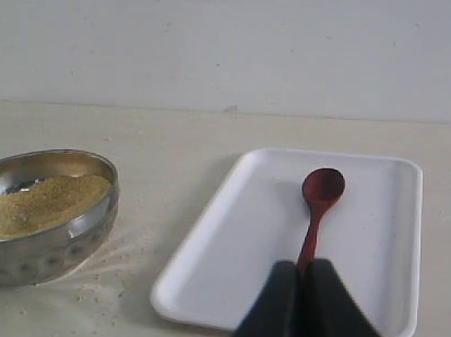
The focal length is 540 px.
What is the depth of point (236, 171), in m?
0.566
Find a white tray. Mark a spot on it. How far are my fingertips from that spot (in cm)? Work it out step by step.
Where the fingertips would meet: pixel (302, 297), depth ≈ 12.0 cm
White tray: pixel (253, 224), depth ≈ 49.6 cm
Forward = object depth − fingertip depth = 49.6 − 12.0 = 37.6 cm
Right of the fingertips ≈ -4.7 cm
Down from the fingertips ≈ 3.2 cm
Straight-line distance = √(forward² + right² + down²) = √(37.6² + (-4.7)² + 3.2²) = 38.0 cm
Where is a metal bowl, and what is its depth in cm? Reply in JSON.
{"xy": [35, 259], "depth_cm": 38.6}
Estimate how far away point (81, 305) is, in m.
0.409
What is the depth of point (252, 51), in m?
0.676
